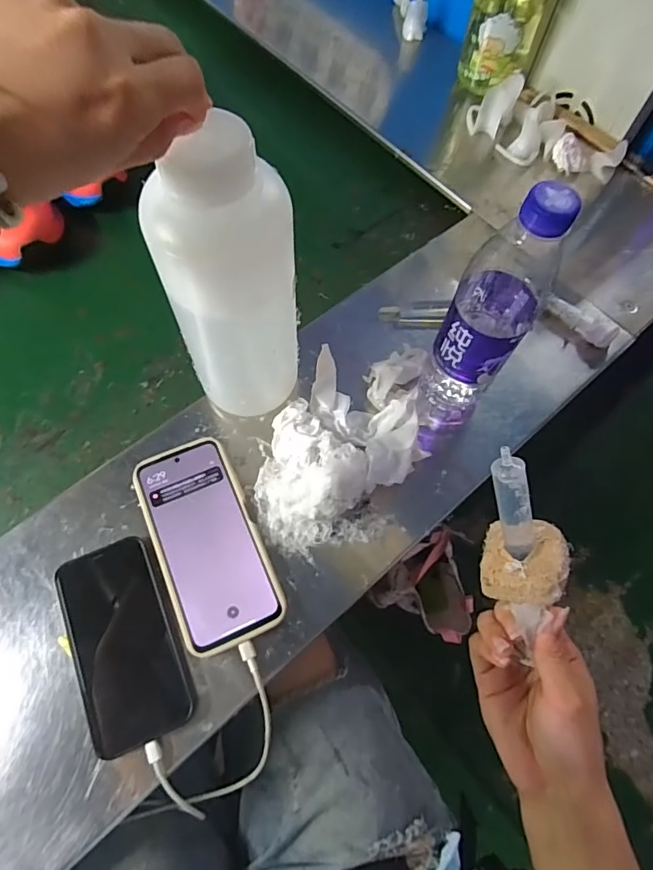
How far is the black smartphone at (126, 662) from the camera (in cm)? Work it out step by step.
Edge pixels: (94, 550), (152, 740)
True size across the line of sight: about 15.3 cm
Size in the image = sqrt((152 - 94)^2 + (740 - 550)^2) = 199 px
Focal length: about 490 px
Distance = focal length * true size / size in the image = 490 * 15.3 / 199 = 37.7 cm
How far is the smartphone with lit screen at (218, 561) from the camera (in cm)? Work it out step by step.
Edge pixels: (171, 450), (242, 642)
True size across the line of sight: about 17.3 cm
Size in the image = sqrt((242 - 171)^2 + (642 - 450)^2) = 205 px
Distance = focal length * true size / size in the image = 490 * 17.3 / 205 = 41.4 cm
